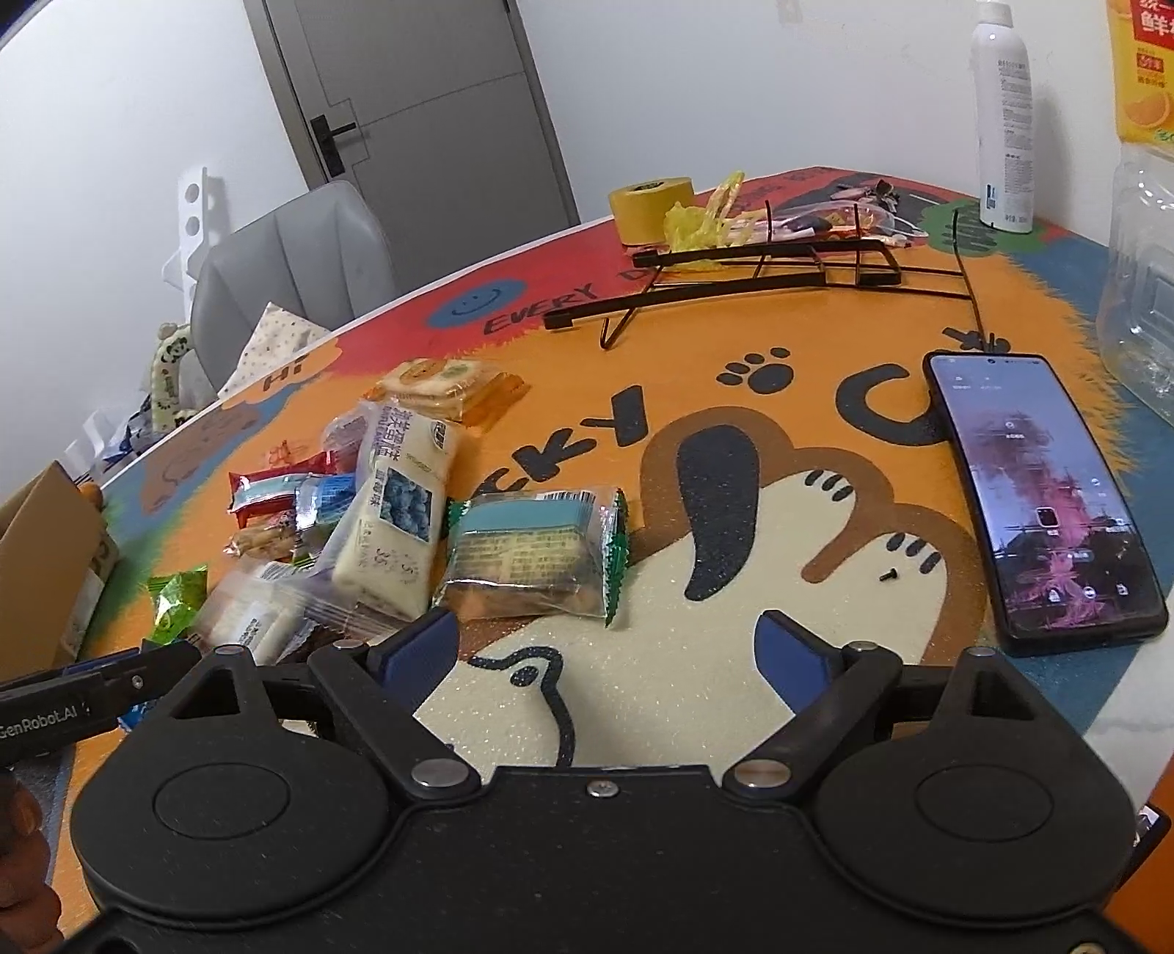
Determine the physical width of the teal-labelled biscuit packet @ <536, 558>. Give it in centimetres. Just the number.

4.7

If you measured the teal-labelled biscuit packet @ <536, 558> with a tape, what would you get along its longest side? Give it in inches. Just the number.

2.7

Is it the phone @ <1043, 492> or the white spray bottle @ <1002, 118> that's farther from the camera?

white spray bottle

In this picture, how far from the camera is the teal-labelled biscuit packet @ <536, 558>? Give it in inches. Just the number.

7.4

